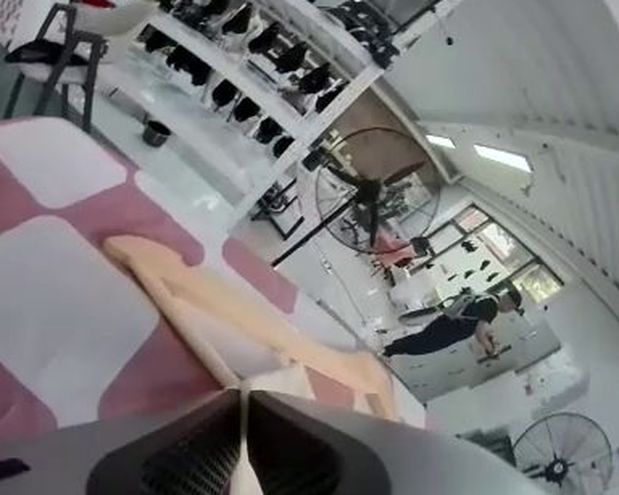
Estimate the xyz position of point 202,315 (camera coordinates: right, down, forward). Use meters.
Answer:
(-0.059, 0.038, 0.124)

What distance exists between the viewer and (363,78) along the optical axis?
909 mm

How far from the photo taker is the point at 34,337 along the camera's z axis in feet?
0.20

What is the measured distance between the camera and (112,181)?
0.13 metres

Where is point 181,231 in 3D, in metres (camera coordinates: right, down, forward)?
(-0.088, -0.013, 0.153)

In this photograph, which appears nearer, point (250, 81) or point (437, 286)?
point (250, 81)

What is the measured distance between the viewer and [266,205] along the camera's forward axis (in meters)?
2.59

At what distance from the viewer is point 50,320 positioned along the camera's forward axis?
6.7 centimetres

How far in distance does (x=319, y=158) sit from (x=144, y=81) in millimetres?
1407

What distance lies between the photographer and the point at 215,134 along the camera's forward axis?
1.30 meters

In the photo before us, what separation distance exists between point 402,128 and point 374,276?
10.805ft

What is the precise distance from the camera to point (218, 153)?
1.16m

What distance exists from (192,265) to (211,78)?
6.459 ft

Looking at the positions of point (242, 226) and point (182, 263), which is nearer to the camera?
point (182, 263)

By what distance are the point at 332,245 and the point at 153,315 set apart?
11.849 ft

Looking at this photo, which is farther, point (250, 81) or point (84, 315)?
point (250, 81)

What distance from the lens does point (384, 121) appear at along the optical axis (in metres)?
5.16

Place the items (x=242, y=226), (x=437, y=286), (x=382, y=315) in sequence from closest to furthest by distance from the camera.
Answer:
(x=242, y=226), (x=382, y=315), (x=437, y=286)

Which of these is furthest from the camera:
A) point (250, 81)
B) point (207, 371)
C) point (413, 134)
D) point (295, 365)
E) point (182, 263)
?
point (413, 134)

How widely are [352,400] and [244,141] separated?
168.6cm

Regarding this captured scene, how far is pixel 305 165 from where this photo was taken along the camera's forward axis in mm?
1998

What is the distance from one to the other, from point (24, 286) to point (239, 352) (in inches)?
4.81

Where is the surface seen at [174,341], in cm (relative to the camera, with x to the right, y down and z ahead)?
(-6.8, 4.8, 10.5)
